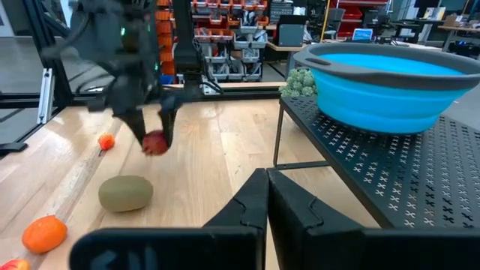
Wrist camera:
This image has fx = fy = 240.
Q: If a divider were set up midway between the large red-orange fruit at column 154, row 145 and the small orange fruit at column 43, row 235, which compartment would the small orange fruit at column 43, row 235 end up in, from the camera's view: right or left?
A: Left.
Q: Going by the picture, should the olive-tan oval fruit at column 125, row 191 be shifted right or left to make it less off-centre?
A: Right.
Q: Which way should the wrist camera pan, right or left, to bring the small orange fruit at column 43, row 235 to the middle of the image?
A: Left.
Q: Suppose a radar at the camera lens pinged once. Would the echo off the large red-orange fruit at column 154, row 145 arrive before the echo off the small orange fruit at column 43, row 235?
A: No.
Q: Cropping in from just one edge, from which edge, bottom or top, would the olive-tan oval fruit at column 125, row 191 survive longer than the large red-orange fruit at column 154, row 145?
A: Top.
